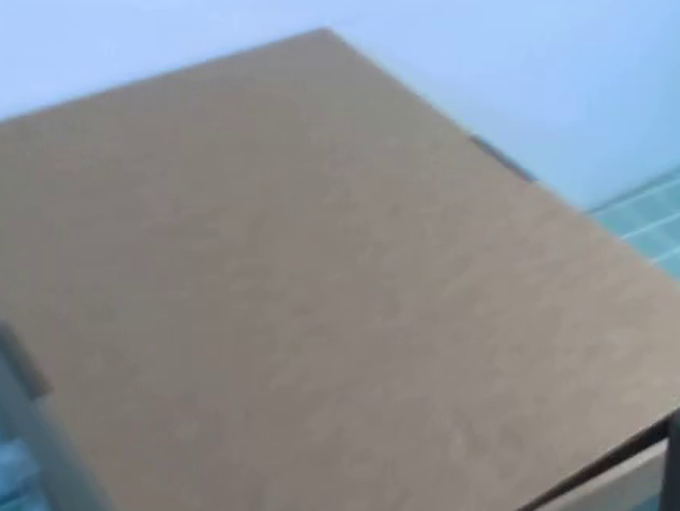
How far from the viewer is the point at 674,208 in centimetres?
89.4

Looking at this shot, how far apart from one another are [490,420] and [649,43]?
0.528 meters

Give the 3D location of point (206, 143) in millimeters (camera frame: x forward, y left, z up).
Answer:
(506, 70, 59)

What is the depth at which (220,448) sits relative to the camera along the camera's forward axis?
355mm

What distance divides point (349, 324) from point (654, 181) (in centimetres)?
60.7

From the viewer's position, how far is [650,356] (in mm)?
390

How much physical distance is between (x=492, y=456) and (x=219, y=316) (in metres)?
0.132

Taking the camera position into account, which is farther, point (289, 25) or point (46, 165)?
point (289, 25)

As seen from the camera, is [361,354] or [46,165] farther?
[46,165]

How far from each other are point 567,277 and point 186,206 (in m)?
0.185

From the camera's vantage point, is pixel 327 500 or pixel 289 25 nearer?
pixel 327 500

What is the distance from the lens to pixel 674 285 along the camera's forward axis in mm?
422

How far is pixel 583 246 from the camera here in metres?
0.442

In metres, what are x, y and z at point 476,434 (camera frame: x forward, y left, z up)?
(0.359, -0.052, -0.068)

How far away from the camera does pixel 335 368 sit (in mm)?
384

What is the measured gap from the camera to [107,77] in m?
0.550

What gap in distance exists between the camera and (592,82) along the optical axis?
2.562 feet

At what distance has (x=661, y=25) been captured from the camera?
0.786 meters

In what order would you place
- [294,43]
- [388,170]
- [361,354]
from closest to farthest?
[361,354]
[388,170]
[294,43]

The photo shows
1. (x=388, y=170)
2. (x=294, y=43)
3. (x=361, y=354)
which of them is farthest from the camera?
(x=294, y=43)

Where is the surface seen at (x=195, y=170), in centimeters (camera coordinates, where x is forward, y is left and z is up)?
(48.8, 7.3, 4.3)

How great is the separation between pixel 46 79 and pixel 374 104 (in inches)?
7.09

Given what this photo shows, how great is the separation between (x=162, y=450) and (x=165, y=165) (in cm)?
18.1
